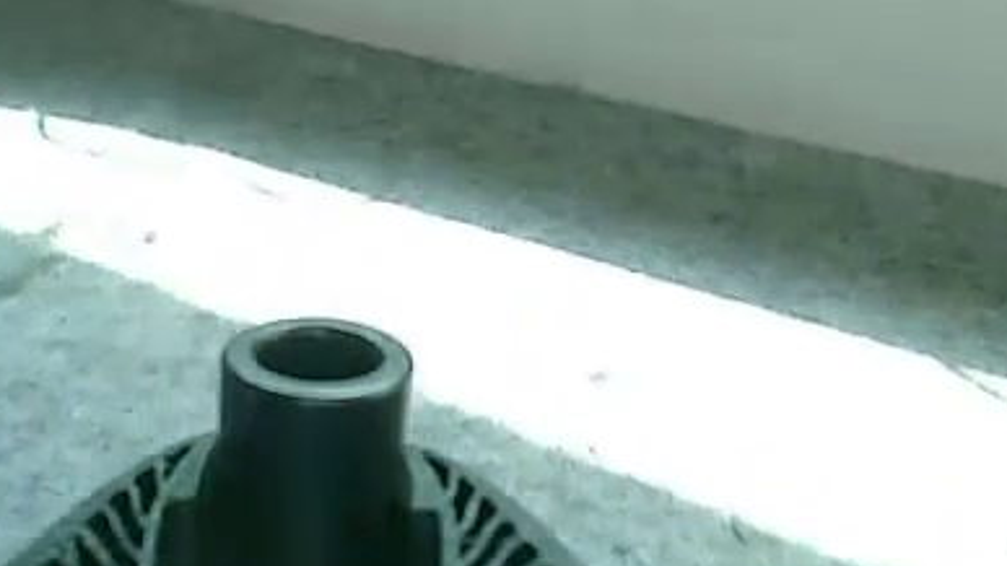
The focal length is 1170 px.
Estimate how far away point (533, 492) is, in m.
0.30
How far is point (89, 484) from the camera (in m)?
0.30
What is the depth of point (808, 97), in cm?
45.4
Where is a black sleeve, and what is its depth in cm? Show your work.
Pixel: (307, 494)
Edges: (198, 518), (411, 512)
Apparent span = √((411 − 198)² + (518 − 512)²) = 213 px
Real span ≈ 2.1 cm
Depth = focal length × real span / apparent span = 1170 × 2.1 / 213 = 11.5 cm
